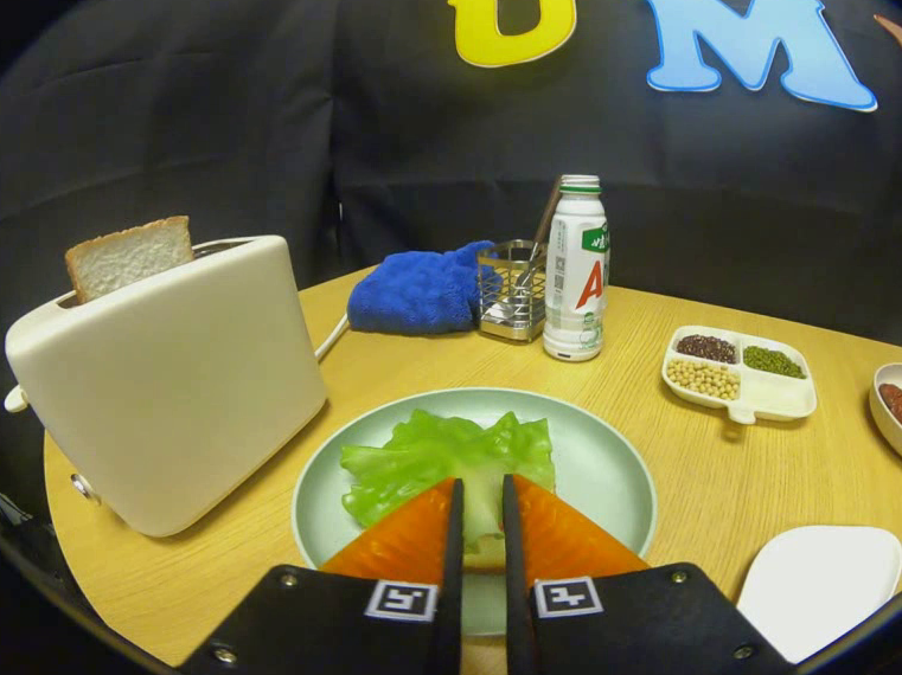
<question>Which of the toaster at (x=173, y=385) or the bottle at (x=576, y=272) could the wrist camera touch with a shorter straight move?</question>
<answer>The toaster.</answer>
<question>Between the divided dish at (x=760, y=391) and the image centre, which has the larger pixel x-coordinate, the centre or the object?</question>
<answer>The object.</answer>
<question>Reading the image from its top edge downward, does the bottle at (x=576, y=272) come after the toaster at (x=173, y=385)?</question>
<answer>No.</answer>
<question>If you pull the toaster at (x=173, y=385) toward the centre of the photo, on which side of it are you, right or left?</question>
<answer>Right.</answer>
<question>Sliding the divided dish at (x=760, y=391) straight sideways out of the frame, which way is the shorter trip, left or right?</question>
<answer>Right.</answer>
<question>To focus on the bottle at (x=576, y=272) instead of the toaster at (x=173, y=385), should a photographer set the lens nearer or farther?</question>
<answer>Farther.</answer>
